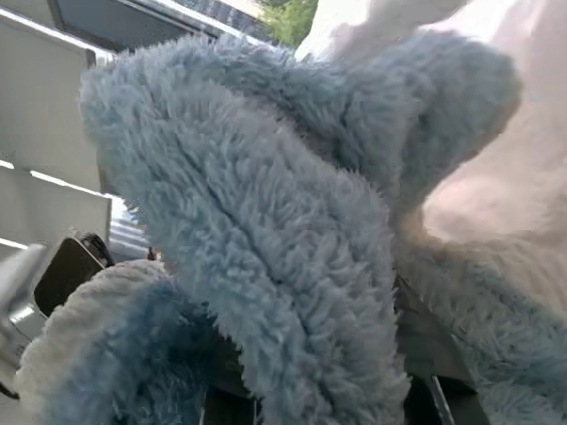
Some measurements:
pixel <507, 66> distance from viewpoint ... 0.08 meters.
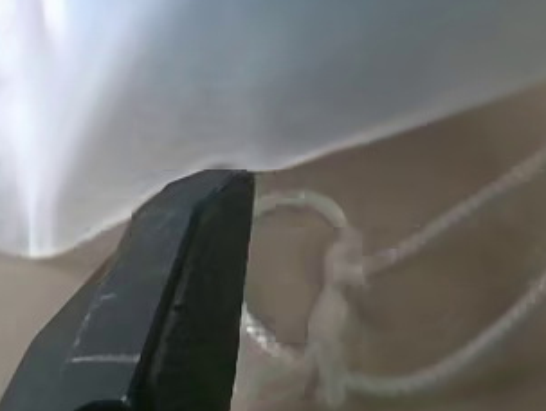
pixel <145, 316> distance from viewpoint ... 0.07 meters.
